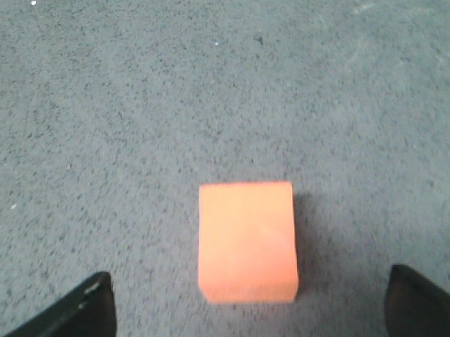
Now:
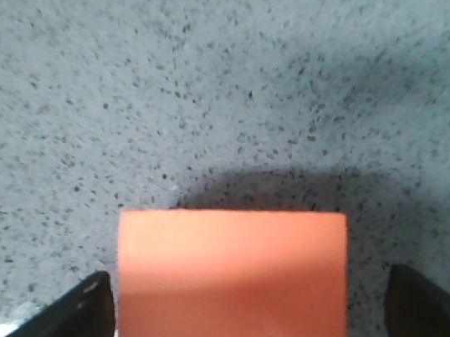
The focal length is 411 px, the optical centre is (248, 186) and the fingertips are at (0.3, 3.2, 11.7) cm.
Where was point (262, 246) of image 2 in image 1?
[257, 197]
